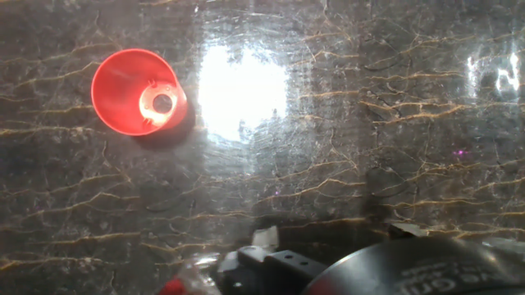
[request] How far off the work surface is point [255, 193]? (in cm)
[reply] 0.0
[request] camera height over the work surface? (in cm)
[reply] 42.5
